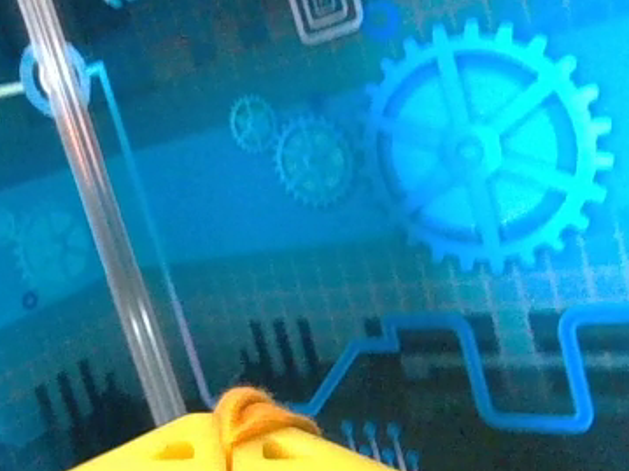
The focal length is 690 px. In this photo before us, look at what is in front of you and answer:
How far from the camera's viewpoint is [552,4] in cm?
71.2

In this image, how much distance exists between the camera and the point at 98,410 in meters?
1.078

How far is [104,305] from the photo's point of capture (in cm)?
110.6

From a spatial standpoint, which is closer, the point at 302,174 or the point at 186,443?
the point at 186,443

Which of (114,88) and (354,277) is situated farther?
(114,88)

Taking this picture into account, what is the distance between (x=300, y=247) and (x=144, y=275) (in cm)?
32.0

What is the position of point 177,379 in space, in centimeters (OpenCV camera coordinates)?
(-23.6, 24.7, 117.4)

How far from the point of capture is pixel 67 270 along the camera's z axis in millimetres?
1052

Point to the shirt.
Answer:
(263, 414)

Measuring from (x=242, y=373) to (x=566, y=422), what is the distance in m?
0.470

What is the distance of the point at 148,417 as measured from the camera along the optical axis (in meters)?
1.161

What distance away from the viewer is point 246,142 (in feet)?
3.107

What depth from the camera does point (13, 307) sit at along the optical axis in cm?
96.6

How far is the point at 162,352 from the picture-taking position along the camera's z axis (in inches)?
45.62

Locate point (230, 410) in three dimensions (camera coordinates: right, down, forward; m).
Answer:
(-0.011, 0.023, 0.090)

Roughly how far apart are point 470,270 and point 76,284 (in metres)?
0.602

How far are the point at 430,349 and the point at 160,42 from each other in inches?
22.19

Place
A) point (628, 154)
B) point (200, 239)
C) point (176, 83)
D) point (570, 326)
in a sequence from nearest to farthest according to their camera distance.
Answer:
point (628, 154) → point (570, 326) → point (176, 83) → point (200, 239)
